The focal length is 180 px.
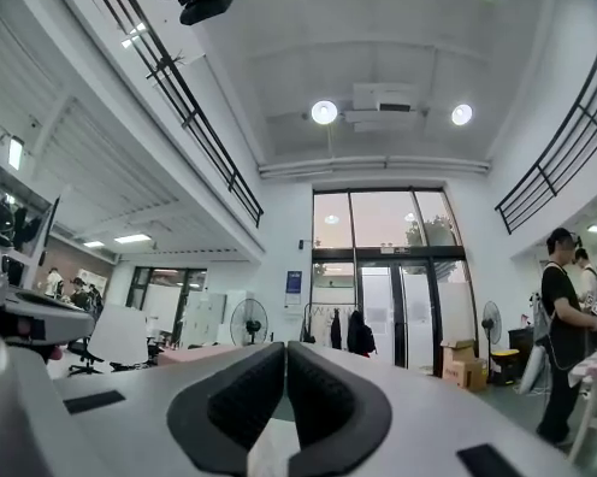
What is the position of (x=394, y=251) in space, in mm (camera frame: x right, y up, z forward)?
(2113, -256, 3781)

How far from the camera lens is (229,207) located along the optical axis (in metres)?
2.616

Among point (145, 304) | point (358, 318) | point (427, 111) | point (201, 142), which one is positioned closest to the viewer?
point (201, 142)

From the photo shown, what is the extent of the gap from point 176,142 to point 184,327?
334.8 cm

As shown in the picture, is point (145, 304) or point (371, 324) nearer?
point (371, 324)

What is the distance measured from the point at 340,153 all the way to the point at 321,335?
4375 millimetres

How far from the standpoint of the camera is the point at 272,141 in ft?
15.922

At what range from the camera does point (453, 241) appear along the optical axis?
370.4 centimetres

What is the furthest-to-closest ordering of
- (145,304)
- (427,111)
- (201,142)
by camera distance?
1. (145,304)
2. (427,111)
3. (201,142)

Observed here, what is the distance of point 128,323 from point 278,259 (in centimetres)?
350.1

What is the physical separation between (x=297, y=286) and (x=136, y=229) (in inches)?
148.22

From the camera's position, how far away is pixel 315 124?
14.226ft

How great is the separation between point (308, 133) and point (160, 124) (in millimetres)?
3973

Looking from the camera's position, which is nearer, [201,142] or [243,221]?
[201,142]

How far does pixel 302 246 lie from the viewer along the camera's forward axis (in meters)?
3.902

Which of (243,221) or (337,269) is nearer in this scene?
(243,221)

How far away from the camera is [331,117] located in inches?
138.96

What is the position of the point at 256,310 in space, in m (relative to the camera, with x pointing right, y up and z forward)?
(-0.822, -1.427, 3.390)

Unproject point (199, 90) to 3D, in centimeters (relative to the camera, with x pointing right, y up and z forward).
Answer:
(-156.2, 244.5, 228.7)

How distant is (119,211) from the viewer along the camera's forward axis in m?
2.545

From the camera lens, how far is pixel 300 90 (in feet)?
11.813

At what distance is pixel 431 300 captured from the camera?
323.6cm

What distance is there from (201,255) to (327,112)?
4449 millimetres
